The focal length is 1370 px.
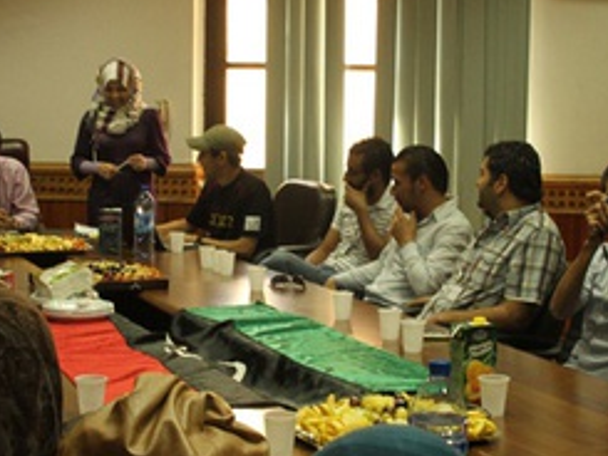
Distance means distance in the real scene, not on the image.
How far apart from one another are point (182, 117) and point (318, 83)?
2.91 ft

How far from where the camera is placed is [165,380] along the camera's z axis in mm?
2286

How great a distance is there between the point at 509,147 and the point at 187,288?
46.6 inches

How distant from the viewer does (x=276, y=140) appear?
800 centimetres

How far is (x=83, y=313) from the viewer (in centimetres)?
391

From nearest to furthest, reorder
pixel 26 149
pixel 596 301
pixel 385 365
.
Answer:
pixel 385 365, pixel 596 301, pixel 26 149

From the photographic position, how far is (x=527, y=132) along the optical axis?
7.85m

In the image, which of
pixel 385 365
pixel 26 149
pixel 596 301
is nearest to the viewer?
pixel 385 365

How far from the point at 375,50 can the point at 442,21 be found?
1.48 feet

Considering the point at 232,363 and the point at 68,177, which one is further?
the point at 68,177

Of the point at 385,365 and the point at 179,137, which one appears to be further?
the point at 179,137

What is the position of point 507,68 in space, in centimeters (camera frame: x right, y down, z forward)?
(116, -91, 779)

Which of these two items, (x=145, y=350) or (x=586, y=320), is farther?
(x=586, y=320)

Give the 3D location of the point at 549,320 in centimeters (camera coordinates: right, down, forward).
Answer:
(78, 30, 435)

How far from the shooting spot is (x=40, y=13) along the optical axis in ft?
27.3

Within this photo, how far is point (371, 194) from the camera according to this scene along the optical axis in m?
5.77

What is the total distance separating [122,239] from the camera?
591 cm

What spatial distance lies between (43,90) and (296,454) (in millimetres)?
6152

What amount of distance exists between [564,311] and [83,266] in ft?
5.03

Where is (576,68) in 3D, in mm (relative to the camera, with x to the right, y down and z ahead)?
(1557, -912, 7786)

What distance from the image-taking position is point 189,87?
823 cm

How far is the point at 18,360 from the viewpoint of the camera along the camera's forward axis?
155cm

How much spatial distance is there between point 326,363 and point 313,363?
0.10 ft
